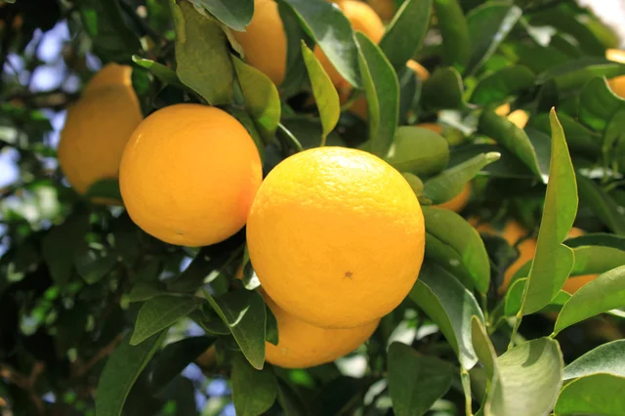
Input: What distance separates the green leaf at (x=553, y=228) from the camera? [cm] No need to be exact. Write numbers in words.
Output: forty-seven centimetres
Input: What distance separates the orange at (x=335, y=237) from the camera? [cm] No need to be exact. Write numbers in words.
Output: forty-seven centimetres
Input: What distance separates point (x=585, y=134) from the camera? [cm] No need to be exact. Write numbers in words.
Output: sixty centimetres
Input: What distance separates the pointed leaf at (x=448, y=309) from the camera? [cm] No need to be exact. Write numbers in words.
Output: fifty-two centimetres
